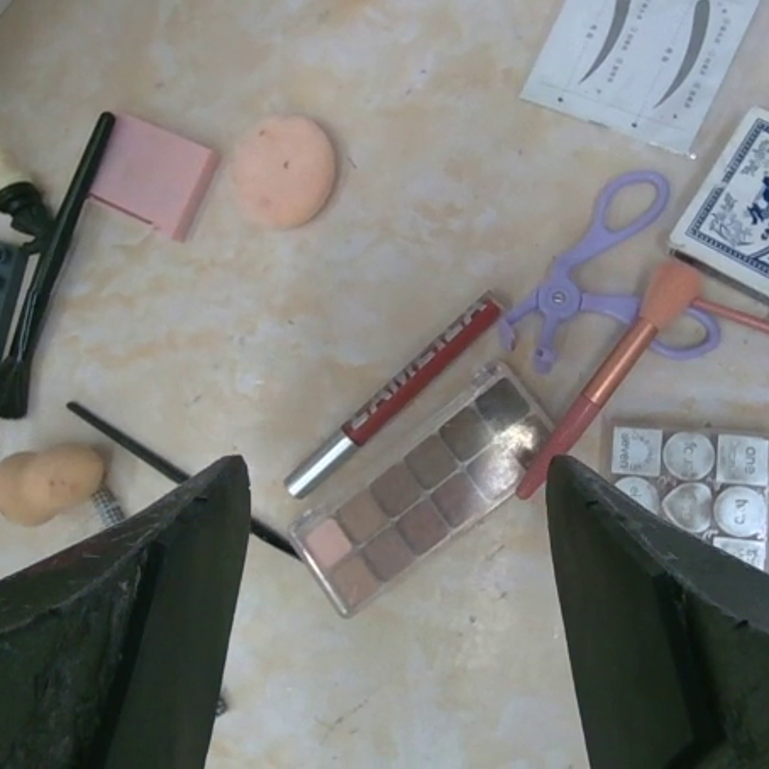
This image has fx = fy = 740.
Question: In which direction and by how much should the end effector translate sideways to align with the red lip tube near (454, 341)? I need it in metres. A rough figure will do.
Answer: right: 0.02

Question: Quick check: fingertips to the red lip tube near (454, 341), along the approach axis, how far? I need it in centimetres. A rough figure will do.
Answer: 14

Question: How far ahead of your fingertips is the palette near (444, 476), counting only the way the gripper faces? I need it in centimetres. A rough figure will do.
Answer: 10

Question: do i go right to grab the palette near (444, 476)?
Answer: Yes

